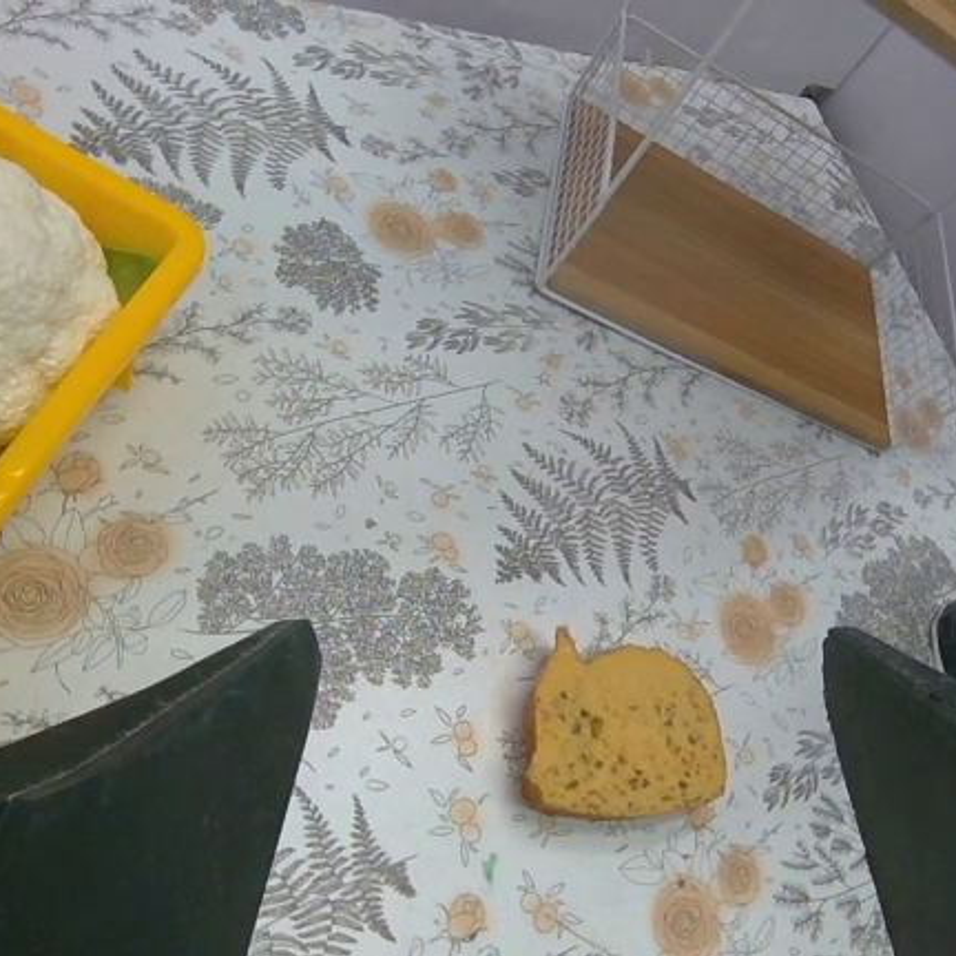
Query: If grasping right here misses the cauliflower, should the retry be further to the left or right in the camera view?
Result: left
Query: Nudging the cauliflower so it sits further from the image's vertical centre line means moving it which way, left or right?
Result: left
